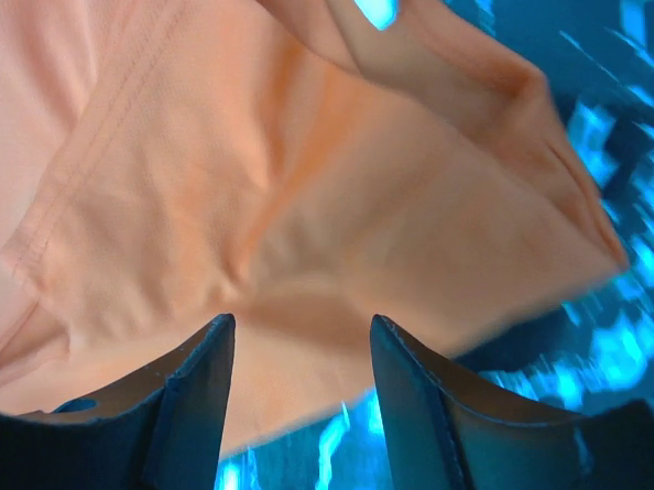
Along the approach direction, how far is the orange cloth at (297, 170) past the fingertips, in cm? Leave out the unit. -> 5.2
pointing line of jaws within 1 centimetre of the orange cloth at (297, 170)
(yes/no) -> No
